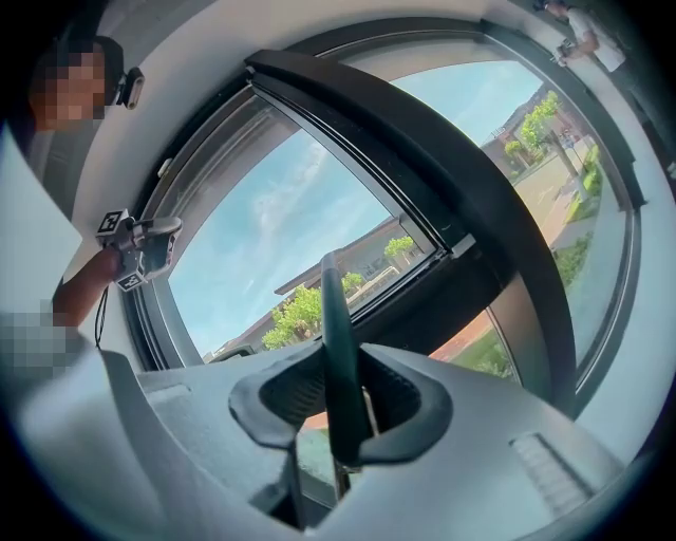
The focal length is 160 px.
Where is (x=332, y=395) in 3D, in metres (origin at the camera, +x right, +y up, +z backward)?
(-0.006, -0.075, -0.080)

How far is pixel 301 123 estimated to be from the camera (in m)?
0.33

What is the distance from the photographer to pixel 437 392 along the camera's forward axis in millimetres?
50

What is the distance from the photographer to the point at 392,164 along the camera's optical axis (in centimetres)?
24.6

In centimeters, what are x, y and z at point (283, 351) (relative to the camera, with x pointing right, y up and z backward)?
(-3.3, -4.7, -8.1)

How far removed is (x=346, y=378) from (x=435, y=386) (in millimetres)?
52

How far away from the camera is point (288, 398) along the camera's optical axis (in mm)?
65

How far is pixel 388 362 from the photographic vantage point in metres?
0.08

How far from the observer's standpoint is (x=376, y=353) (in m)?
0.09

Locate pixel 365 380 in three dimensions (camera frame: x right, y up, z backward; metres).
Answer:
(0.016, -0.074, -0.093)

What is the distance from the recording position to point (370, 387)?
3.52 inches

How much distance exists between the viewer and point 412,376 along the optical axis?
2.48 inches

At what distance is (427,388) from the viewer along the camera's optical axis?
54 mm
